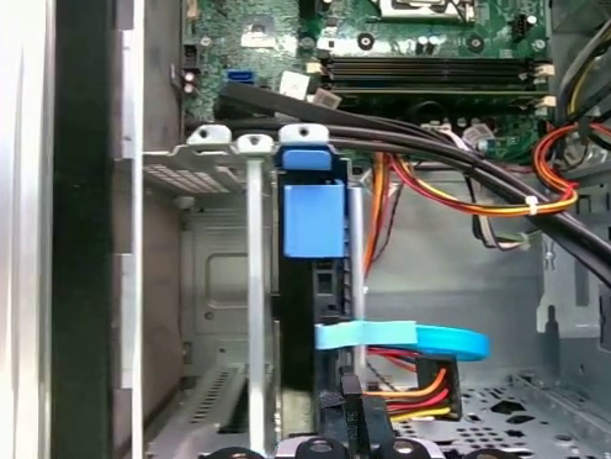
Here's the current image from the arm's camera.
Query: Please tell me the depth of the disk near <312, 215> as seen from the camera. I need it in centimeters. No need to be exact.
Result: 18 centimeters
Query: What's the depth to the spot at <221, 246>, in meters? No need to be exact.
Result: 0.33 meters
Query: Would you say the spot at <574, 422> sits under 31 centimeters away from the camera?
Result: Yep
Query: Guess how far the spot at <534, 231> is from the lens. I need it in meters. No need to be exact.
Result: 0.29 meters
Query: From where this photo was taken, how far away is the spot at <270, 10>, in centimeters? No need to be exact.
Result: 32 centimeters
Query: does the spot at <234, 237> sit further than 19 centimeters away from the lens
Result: Yep
